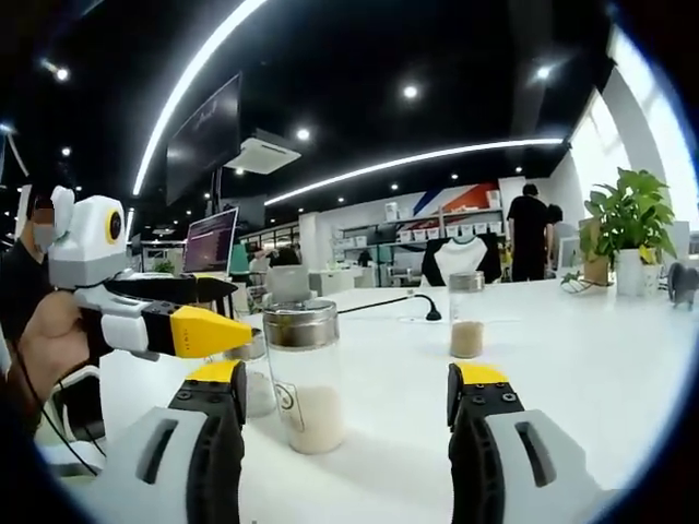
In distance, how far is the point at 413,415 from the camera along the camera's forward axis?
17.9 cm

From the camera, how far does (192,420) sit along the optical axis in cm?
5.1

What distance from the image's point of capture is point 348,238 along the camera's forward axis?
217.95 inches

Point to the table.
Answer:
(590,348)

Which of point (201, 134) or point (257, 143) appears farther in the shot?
point (257, 143)

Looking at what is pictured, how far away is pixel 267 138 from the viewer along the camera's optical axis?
263.4cm

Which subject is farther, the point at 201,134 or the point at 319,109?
the point at 319,109

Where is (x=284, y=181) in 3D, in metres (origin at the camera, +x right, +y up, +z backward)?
(-1.375, 1.784, -4.776)

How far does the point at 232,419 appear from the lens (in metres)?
0.064

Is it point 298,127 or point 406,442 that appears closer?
point 406,442

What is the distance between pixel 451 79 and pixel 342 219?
4145 mm

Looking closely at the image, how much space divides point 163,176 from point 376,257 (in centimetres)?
436.3

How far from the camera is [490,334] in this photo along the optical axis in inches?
13.71

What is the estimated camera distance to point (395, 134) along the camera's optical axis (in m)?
3.312

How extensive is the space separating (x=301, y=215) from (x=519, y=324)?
560.1cm

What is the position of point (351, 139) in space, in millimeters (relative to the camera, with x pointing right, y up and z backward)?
(76, 2025, -3418)

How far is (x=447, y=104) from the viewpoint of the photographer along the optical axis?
2427 millimetres

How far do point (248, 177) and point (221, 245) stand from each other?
13.598 ft
